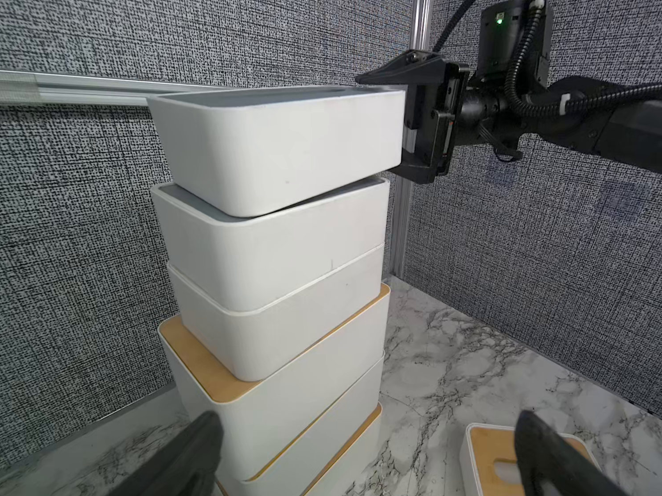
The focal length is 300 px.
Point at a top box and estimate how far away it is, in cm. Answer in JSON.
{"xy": [259, 149], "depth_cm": 17.7}
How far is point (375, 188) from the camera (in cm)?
27.0
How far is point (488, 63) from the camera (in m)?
0.307
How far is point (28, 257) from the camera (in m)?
0.403
